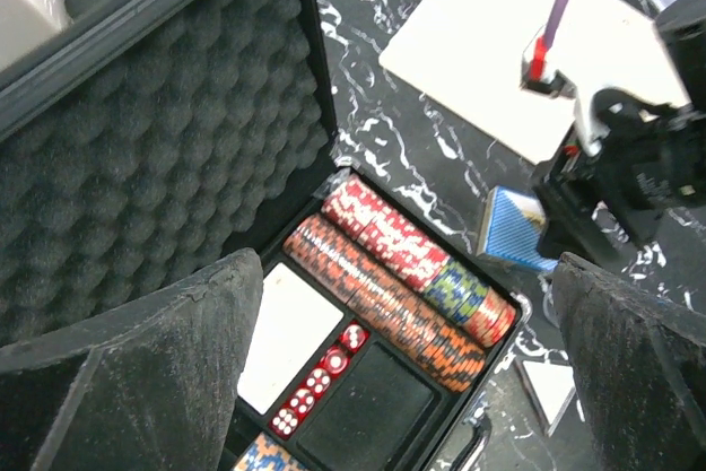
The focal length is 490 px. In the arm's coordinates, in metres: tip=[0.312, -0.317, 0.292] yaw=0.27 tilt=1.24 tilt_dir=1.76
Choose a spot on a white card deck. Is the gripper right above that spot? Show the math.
White card deck: at (289, 336)
Spot straight below the gripper: (338, 336)
Error right in the picture ≈ -0.036 m
Error up in the picture ≈ 0.000 m
Picture right, in the arm's axes = (cos(yaw), sin(yaw)) = (cos(0.27), sin(0.27)) = (0.964, 0.267)
Picture up, in the arm's axes = (-sin(yaw), cos(yaw)) = (-0.267, 0.964)
Move = error right * picture right + error up * picture up = -0.036 * (0.964, 0.267) + 0.000 * (-0.267, 0.964) = (-0.035, -0.010) m
Target = tip + move = (0.312, -0.317) + (-0.035, -0.010) = (0.277, -0.327) m
Distance to move = sqrt((-0.035)^2 + (-0.010)^2) = 0.036 m
Lined up (within 0.02 m)? 0.036 >= 0.02, so no
